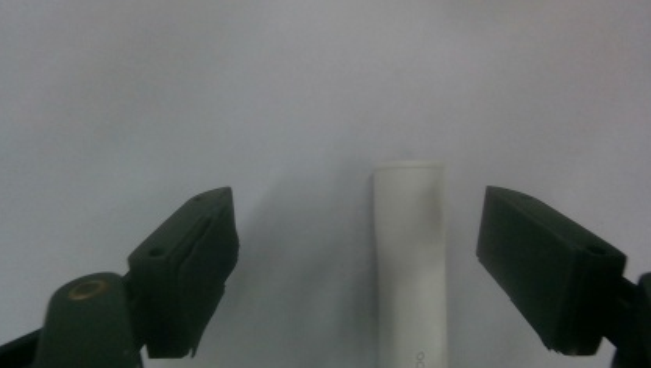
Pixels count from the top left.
I need to know: is the white barrel @ (409, 264) over 28cm from the camera? nope
Could you estimate how far pixel (490, 354) is from the camera? Report lengths in centimetres. Leave out the unit. 13.3
Camera-to-pixel (300, 113) range? Report lengths in centimetres. Leave out the unit. 13.3
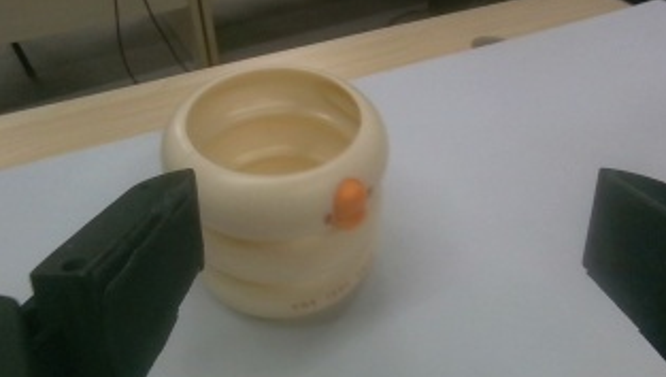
I need to know: is the orange knob @ (350, 203) over 10cm from the camera? yep
Could you estimate how far pixel (264, 194) is from the camera? Report lengths in centimetres. Leave out the unit. 18.4
Camera-to-pixel (656, 79) range? Report lengths in centimetres. Leave out the unit. 41.8
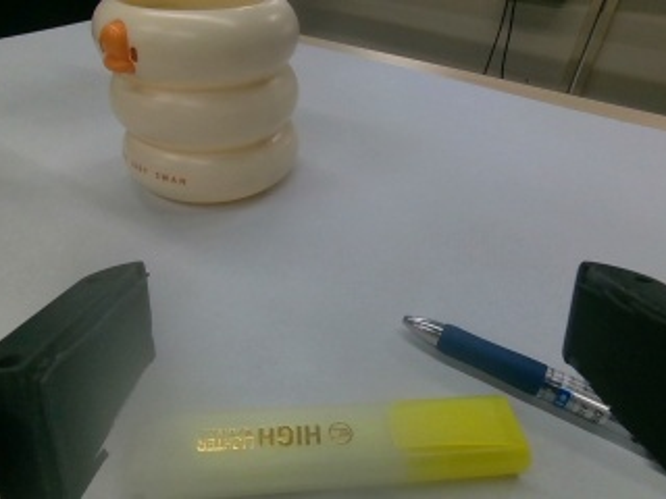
I need to know: is the blue pen @ (498, 364) over 9cm from the camera? yep
Could you estimate how far the yellow highlighter @ (342, 441) is from the camera? Report lengths in centimetres. Leave out the unit. 13.5
Camera-to-pixel (94, 173) range? Report lengths in centimetres. Leave out the unit. 27.1
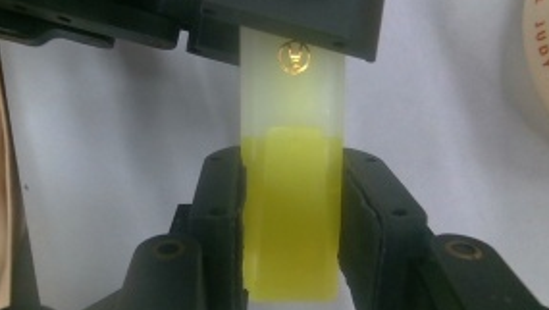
I need to know: is the bright yellow cap @ (291, 205) over 20cm from the camera? nope
Could you estimate how far pixel (453, 197) is from the camera? Report lengths in centimetres. Leave out the unit. 14.7
Camera-to-pixel (97, 168) range? Report lengths in centimetres. Leave out the unit. 15.9
